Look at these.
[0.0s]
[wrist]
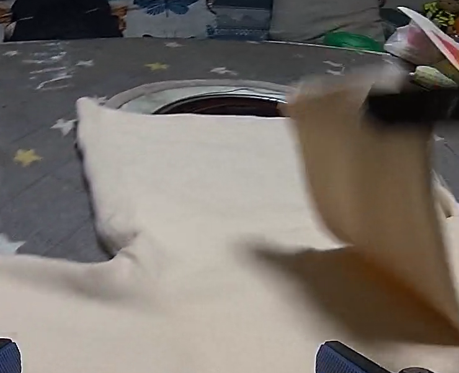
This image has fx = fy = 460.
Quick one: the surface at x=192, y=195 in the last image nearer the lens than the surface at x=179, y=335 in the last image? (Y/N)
N
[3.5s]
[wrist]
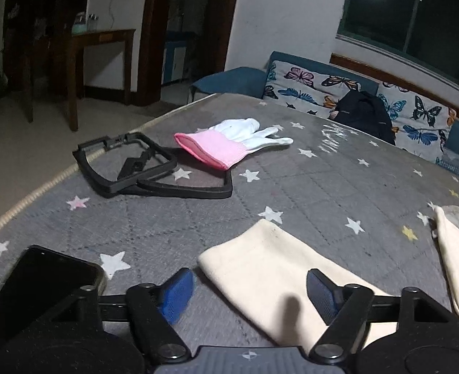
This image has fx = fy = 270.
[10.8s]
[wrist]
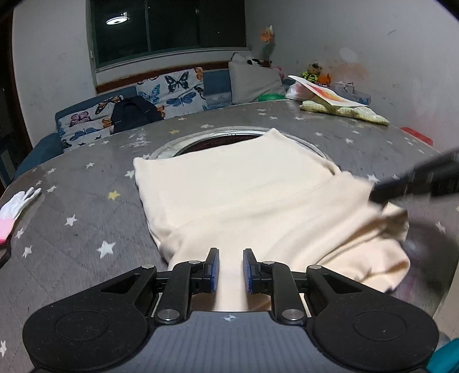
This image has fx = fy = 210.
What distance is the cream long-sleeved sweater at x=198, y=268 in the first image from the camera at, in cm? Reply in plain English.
It's about 23.4 cm away.
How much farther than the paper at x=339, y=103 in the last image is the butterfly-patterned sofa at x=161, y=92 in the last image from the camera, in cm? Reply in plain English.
Just about 96.1 cm.
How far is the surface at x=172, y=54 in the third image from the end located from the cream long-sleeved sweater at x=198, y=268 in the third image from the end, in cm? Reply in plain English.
My estimate is 39.2 cm.
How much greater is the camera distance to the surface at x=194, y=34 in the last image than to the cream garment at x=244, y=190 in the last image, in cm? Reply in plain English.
175.0 cm.
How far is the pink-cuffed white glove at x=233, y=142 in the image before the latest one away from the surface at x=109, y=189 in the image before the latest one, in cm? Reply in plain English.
About 15.9 cm, straight-line.
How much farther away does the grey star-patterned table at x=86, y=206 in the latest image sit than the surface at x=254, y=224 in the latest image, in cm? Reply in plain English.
Something like 6.4 cm.
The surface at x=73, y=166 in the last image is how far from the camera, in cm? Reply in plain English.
37.1 cm from the camera.
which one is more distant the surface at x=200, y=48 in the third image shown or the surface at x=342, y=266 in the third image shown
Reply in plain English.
The surface at x=200, y=48 in the third image shown is deeper.
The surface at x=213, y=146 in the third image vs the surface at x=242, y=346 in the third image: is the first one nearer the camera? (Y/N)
N
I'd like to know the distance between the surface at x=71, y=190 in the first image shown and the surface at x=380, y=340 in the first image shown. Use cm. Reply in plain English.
roughly 20.6 cm
